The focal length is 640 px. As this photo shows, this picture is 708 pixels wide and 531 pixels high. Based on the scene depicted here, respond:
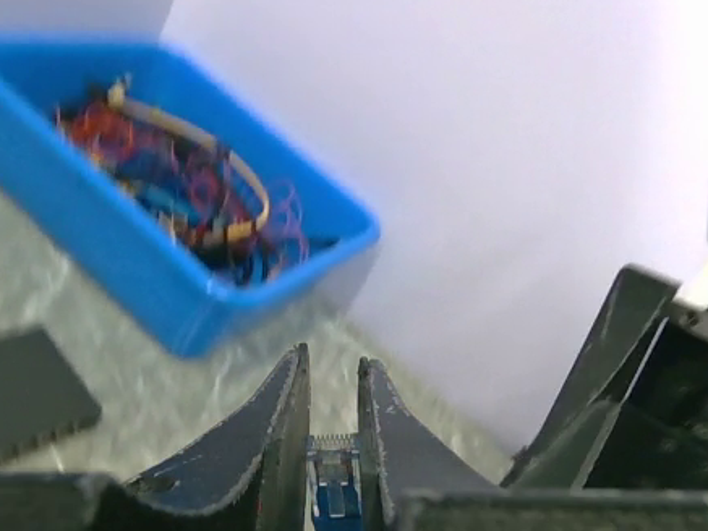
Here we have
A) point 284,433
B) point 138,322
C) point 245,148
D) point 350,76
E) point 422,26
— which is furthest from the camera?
point 245,148

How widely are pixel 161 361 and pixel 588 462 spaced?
47.4 centimetres

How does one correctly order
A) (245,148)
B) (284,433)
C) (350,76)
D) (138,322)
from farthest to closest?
(245,148) > (350,76) > (138,322) > (284,433)

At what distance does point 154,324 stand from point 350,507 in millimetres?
516

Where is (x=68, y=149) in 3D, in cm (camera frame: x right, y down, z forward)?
(-25.1, -10.2, 56.5)

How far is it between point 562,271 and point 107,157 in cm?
51.1

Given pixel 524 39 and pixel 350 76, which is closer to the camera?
pixel 524 39

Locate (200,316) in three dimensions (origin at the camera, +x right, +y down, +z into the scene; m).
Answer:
(-0.137, 0.046, 0.568)

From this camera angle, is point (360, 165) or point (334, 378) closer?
point (334, 378)

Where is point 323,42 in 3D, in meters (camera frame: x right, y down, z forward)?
(-0.036, -0.263, 0.761)

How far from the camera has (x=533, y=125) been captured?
0.682 m

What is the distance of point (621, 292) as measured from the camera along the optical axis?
23.4 cm

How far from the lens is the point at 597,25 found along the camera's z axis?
62.8cm

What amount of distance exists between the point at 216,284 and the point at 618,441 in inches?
14.56

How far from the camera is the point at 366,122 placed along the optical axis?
2.511ft

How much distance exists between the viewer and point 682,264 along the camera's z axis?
0.655 metres

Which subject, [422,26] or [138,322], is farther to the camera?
[422,26]

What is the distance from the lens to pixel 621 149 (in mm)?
649

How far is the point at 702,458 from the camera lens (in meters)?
0.214

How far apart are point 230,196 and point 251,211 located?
31mm

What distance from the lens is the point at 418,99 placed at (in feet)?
2.393

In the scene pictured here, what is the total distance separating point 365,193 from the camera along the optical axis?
0.792 metres

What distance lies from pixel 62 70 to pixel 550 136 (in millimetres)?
537
